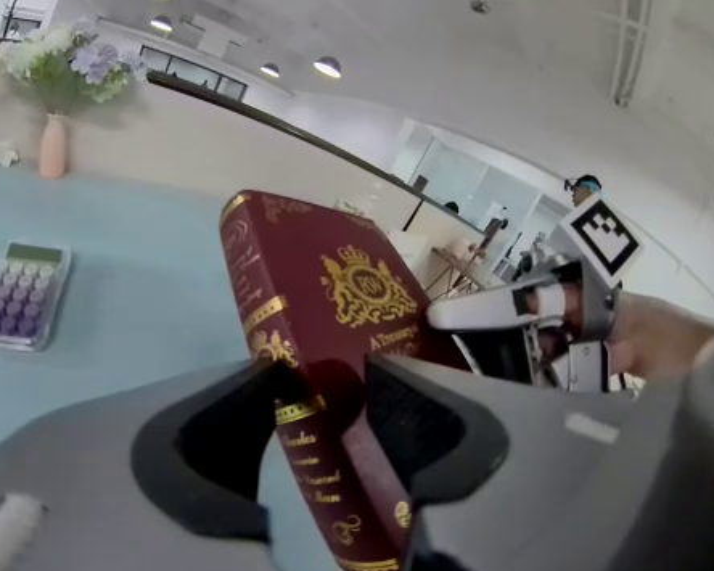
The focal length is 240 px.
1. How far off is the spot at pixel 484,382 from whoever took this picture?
8.6 cm, roughly.
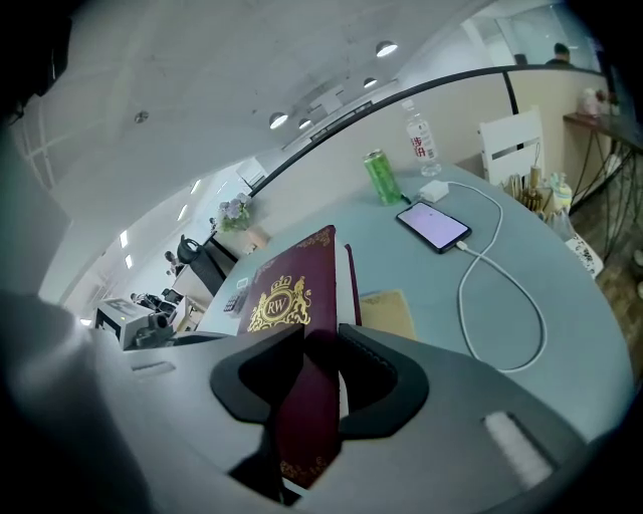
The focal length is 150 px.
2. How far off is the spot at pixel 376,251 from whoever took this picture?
31.1 cm, roughly.
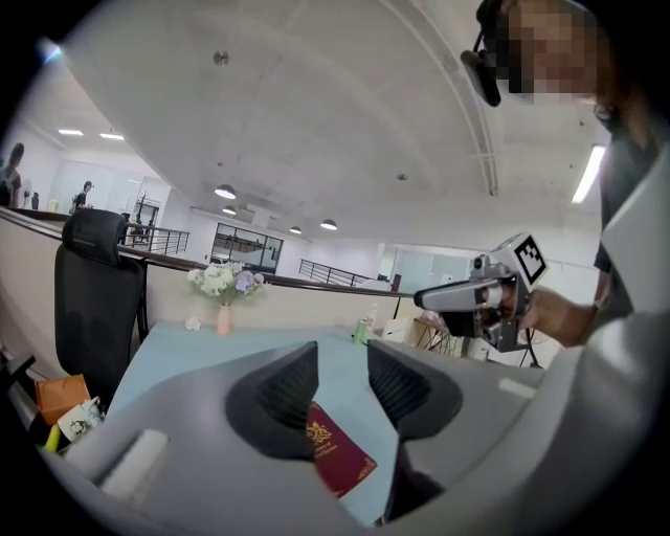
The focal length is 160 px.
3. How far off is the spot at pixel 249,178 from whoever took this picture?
420.2 cm, roughly.
